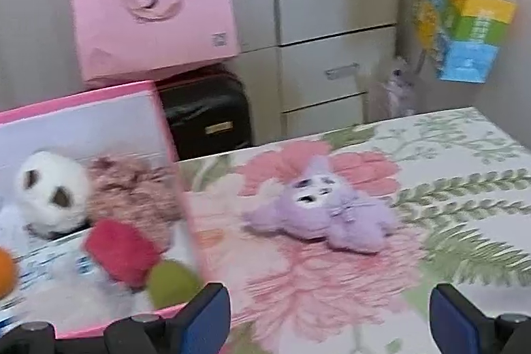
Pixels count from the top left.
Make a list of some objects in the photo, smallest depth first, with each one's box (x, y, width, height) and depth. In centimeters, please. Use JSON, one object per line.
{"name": "green plush toy", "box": [146, 259, 57, 51], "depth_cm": 35.5}
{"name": "red plush toy", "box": [84, 219, 77, 70], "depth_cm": 35.6}
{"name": "panda plush toy", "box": [16, 151, 75, 88], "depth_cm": 39.7}
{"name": "purple plush toy", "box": [244, 157, 156, 96], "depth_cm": 42.9}
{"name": "black suitcase", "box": [157, 64, 96, 96], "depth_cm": 96.0}

